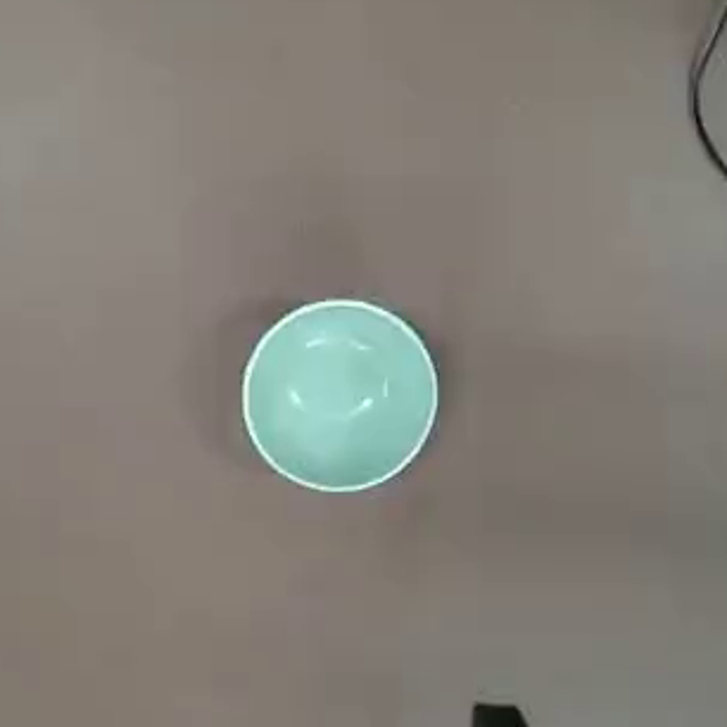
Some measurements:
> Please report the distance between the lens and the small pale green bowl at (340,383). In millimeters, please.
610 millimeters.
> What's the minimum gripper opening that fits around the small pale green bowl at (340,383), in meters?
0.121 meters.
